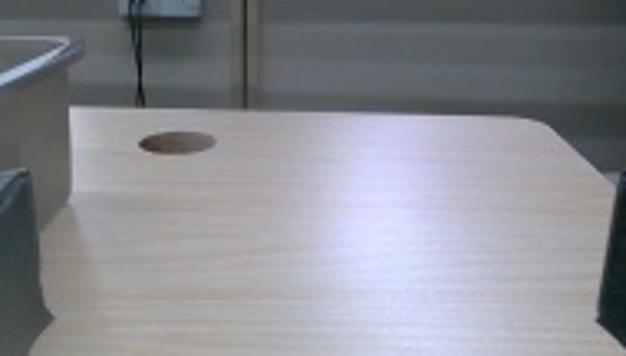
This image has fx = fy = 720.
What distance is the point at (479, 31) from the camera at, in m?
1.383
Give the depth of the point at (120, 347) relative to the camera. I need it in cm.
23.7
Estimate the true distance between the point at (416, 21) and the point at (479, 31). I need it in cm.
11.9
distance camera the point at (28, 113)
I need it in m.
0.289
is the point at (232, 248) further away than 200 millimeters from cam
Yes.
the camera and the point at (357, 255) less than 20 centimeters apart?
No.
